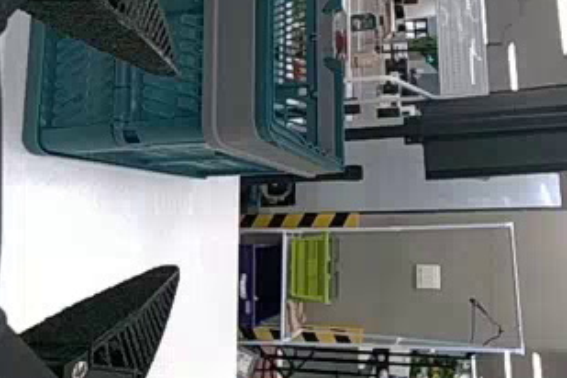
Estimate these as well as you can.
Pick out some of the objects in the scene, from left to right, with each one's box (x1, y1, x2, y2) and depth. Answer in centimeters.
1. dark blue plastic crate: [239, 244, 283, 328], 205.2 cm
2. green plastic crate: [290, 233, 338, 305], 198.0 cm

